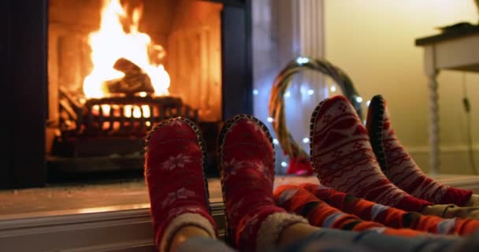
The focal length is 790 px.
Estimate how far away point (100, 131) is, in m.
3.919
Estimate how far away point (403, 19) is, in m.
5.112
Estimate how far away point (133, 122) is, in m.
3.956
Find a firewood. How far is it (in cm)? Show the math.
Location: (129, 79)
Endpoints: (105, 81), (152, 85)
Apparent size = sqrt((152 - 105)^2 + (85 - 81)^2) = 47 px
Physical size ≈ 23.5 cm
Distance from the camera = focal length * physical size / apparent size = 790 * 23.5 / 47 = 395.0 cm
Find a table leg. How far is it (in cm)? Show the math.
Location: (433, 124)
Endpoints: (433, 72), (434, 174)
Apparent size = sqrt((434 - 433)^2 + (174 - 72)^2) = 102 px
Physical size ≈ 58.0 cm
Distance from the camera = focal length * physical size / apparent size = 790 * 58.0 / 102 = 449.2 cm
